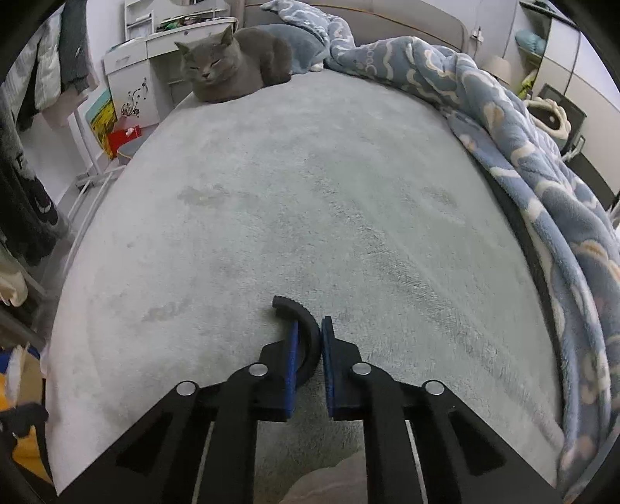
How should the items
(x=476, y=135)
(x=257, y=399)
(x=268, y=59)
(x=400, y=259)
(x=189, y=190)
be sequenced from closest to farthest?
(x=257, y=399) → (x=400, y=259) → (x=189, y=190) → (x=476, y=135) → (x=268, y=59)

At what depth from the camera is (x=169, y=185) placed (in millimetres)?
189

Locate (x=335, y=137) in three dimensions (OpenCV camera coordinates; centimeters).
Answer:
(3.2, -15.1, 26.1)

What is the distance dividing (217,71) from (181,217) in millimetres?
308

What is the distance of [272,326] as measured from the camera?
126 millimetres

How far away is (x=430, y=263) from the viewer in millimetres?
163

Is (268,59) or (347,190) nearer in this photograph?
(347,190)

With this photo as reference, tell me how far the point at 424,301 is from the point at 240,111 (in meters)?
0.348

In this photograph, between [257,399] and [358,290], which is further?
[358,290]

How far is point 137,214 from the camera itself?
167 millimetres

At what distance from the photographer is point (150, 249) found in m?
0.146

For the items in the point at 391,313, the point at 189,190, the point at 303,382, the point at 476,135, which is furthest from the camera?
the point at 476,135

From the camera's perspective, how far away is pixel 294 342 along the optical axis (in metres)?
0.097

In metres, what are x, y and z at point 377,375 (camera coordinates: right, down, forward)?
(0.024, 0.040, 0.075)

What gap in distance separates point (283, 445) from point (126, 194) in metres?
0.258

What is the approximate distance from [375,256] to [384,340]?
5.9cm

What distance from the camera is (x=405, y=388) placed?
0.073 m

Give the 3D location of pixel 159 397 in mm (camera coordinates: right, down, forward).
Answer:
(-81, 73, 93)

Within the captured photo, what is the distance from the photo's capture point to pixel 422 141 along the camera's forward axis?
0.304 metres

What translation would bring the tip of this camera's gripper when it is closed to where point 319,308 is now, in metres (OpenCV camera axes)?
(0.005, -0.010, 0.006)

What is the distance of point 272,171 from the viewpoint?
8.09 inches

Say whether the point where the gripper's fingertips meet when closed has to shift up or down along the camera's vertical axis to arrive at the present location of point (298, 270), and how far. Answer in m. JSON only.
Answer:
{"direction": "up", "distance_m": 0.031}

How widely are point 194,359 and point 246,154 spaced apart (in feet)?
0.649

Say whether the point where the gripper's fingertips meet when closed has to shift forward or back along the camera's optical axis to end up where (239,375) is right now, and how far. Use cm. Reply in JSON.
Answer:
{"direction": "back", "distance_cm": 5.6}

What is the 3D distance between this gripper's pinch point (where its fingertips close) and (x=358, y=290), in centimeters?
3.7

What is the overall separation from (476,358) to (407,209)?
137mm

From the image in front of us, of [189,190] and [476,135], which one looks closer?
[189,190]
